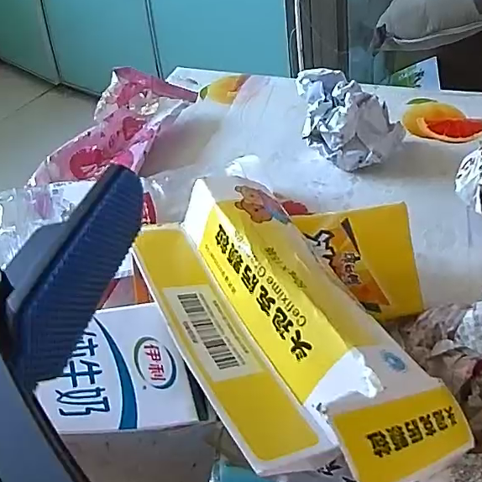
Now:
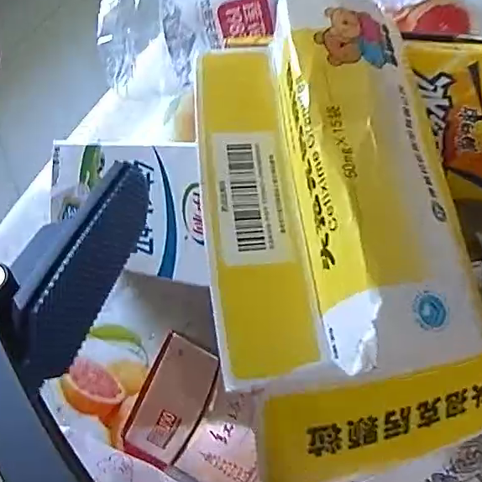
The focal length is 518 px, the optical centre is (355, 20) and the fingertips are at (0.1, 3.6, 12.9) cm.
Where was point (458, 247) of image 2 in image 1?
[385, 331]
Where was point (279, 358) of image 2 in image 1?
[283, 443]
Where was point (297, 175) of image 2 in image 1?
[243, 308]
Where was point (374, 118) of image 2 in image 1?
[298, 254]
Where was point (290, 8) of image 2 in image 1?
[209, 187]
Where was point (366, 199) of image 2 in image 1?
[318, 299]
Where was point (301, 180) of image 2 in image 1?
[251, 309]
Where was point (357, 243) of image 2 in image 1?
[327, 325]
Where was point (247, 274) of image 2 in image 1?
[232, 384]
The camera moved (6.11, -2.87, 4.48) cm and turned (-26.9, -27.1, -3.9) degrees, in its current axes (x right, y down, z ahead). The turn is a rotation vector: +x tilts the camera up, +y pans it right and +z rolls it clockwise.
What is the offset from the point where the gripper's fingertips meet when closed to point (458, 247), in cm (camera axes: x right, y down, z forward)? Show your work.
Same point in image 1: (385, 331)
Lens distortion: too large to triangulate
Depth by eye ≈ 13.0 cm
Right of the camera ≈ 2.8 cm
Down from the camera ≈ 6.2 cm
From the fingertips = (right, down, depth) - fingertips = (2.8, 6.2, 13.0) - (0.1, 3.6, 12.9) = (2.7, 2.6, 0.1) cm
Between the fingers? no
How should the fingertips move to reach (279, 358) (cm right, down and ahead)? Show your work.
Same point in image 1: (283, 443)
Lens distortion: too large to triangulate
Depth by eye ≈ 11.5 cm
Right of the camera ≈ -2.0 cm
Down from the camera ≈ 9.0 cm
From the fingertips = (right, down, depth) - fingertips = (-2.0, 9.0, 11.5) - (0.1, 3.6, 12.9) = (-2.1, 5.4, -1.4) cm
Between the fingers? no
